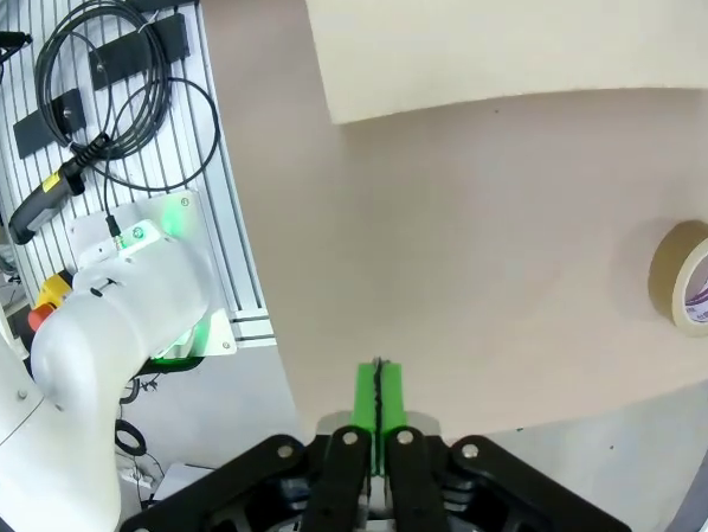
Check the photo: how much farther is the slotted aluminium mounting plate at 230,249 than the surface at 620,49? Give it in centimetres.

34.7

Given the surface at 169,433 and the surface at 289,328, return the one closer to the camera.

surface at 289,328

What's the distance to the surface at 667,166 from the camera position? Give it in centimetres.

32.0

How far does the surface at 53,408 lie from the point of view of this shot? Give it in centimetres.

27.5

Give me the range from the camera to the surface at 381,313. Give it in centimetres.

39.5

